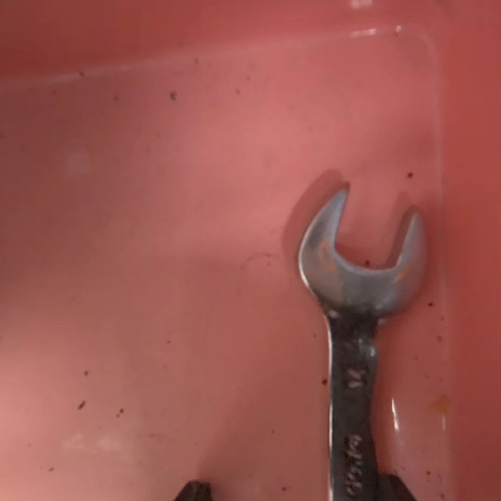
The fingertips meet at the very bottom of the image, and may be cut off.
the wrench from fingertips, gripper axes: 0.013 m to the right, then 0.053 m up, then 0.006 m forward
